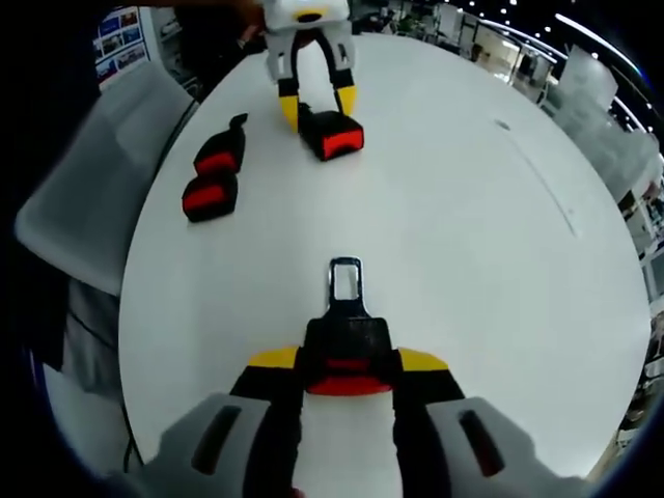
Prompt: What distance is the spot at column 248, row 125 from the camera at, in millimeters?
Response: Looks like 256 mm.

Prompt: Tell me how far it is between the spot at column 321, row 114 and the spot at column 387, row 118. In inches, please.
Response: 4.1 in or so.

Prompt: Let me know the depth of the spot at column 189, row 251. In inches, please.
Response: Around 6.5 in.

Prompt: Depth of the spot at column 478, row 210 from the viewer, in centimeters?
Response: The depth is 18.4 cm.

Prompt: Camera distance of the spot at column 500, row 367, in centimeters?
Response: 12.0 cm from the camera.

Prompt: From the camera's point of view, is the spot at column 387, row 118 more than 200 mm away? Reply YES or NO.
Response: YES

